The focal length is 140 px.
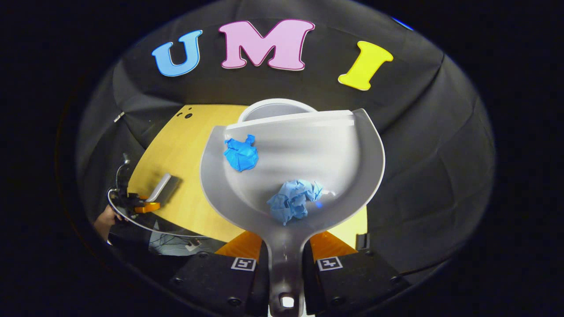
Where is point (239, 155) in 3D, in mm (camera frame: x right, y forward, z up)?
(-52, 163, 9)

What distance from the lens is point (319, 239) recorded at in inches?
3.72

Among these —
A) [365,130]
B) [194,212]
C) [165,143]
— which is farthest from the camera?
[165,143]

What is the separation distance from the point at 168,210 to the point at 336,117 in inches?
15.03

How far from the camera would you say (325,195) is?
141 mm

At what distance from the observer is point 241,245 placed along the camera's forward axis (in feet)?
0.28

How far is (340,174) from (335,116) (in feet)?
0.26

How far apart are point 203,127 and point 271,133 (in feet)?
1.06

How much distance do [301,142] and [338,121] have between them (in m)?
0.05

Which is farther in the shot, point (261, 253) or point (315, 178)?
point (315, 178)

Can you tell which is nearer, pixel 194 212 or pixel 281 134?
pixel 281 134

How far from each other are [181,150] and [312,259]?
1.337 ft

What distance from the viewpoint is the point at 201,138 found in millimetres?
354

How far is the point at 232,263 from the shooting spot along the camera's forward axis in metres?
0.06

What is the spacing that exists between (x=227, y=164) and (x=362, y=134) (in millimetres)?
168

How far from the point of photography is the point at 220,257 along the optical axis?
0.06m

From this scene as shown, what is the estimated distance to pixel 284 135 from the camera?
6.49 inches

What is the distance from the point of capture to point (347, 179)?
0.460 ft

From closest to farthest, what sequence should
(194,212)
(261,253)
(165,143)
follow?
1. (261,253)
2. (194,212)
3. (165,143)

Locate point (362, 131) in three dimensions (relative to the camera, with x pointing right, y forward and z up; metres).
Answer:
(0.093, 0.143, 0.040)

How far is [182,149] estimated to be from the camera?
0.32 meters

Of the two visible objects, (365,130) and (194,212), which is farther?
(194,212)

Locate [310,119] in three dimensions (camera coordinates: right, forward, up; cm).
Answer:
(3.3, 15.9, 5.8)
